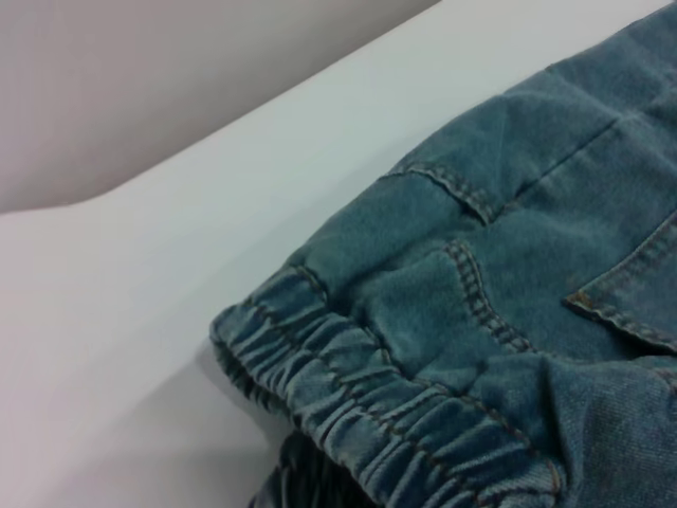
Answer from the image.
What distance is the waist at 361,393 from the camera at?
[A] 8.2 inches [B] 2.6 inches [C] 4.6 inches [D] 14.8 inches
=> A
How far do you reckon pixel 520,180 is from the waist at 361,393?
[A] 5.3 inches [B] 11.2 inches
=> A
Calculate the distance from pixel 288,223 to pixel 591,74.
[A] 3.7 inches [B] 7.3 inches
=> B
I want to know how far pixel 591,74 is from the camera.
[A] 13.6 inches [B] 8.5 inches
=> A
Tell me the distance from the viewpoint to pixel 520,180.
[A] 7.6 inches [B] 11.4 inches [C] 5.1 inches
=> B
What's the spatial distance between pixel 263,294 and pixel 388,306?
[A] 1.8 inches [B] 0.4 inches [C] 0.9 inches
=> A
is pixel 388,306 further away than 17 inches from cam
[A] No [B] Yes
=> A
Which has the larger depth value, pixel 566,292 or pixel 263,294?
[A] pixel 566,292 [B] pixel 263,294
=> A
